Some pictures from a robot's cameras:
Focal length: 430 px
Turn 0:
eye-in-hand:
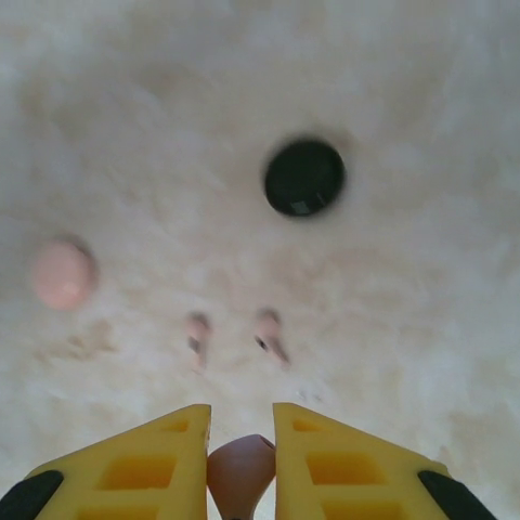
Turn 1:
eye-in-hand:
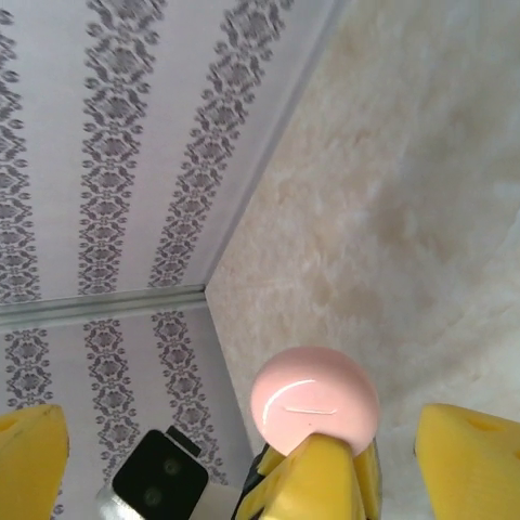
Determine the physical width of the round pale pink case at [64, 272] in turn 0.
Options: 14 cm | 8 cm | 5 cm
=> 5 cm
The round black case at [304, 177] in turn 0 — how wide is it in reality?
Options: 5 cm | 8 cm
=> 5 cm
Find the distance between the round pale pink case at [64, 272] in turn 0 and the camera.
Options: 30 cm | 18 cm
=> 30 cm
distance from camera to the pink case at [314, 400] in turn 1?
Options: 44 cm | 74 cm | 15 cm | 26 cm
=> 15 cm
